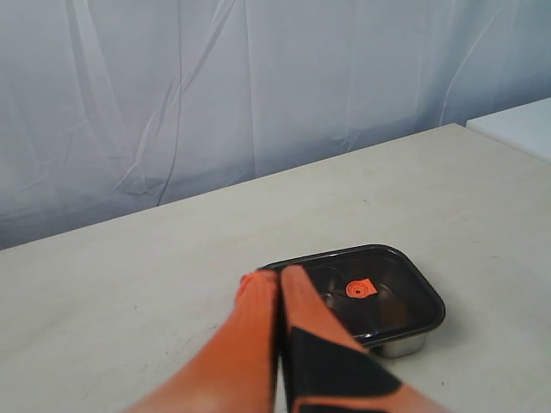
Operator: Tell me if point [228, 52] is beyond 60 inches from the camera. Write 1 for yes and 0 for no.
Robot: 0
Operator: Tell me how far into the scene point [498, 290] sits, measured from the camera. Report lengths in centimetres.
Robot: 63.7 centimetres
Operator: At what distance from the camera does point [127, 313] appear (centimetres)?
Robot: 60.6 centimetres
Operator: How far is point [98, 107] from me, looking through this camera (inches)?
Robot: 29.4 inches
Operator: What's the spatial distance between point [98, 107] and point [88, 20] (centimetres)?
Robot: 14.4 centimetres
